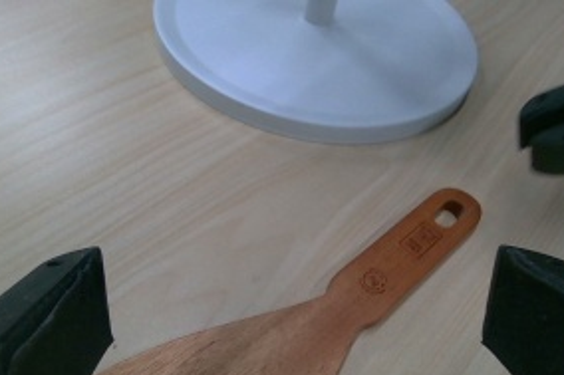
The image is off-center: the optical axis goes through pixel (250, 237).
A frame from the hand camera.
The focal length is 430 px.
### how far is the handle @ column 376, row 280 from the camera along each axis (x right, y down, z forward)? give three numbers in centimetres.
(5.2, 1.8, 17.6)

